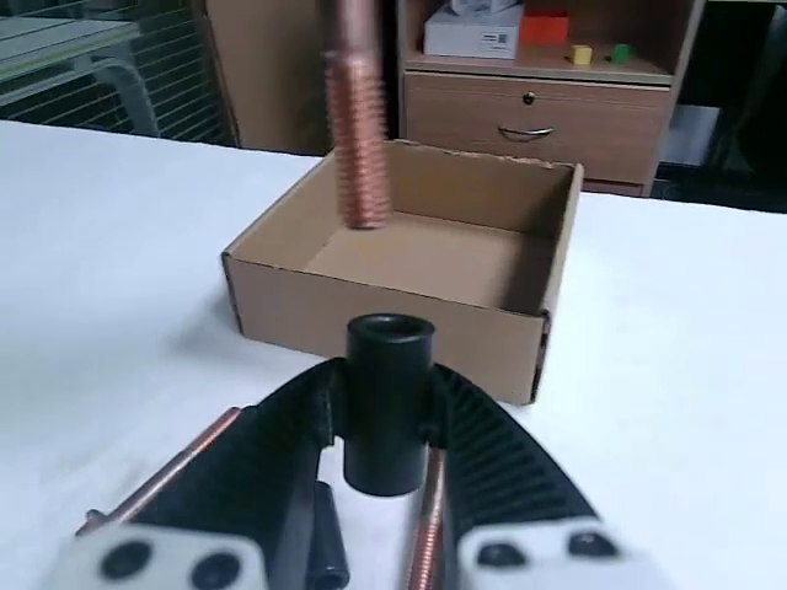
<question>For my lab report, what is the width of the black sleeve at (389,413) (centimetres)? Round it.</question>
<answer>about 2 cm</answer>
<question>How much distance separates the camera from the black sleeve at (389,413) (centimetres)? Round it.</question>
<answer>about 12 cm</answer>
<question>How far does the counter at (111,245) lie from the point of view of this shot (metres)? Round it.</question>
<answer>about 0.37 m</answer>
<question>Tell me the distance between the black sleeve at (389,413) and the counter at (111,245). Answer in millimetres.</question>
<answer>about 313 mm</answer>
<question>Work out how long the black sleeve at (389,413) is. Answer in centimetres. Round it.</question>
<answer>about 4 cm</answer>
